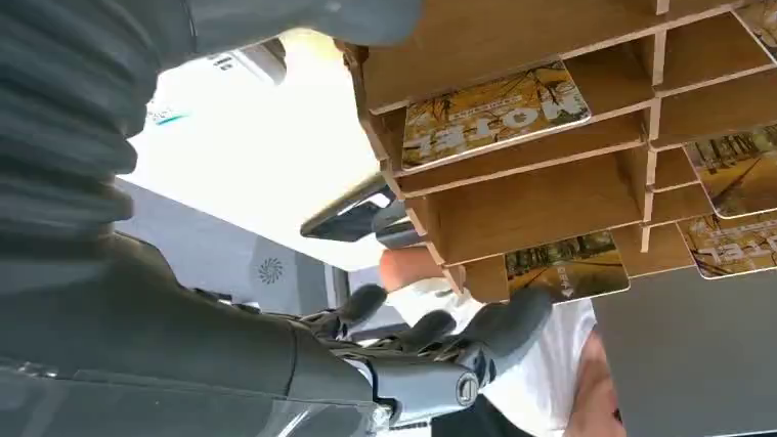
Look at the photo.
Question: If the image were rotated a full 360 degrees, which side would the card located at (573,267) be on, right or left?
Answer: right

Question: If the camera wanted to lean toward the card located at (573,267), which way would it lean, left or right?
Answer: right

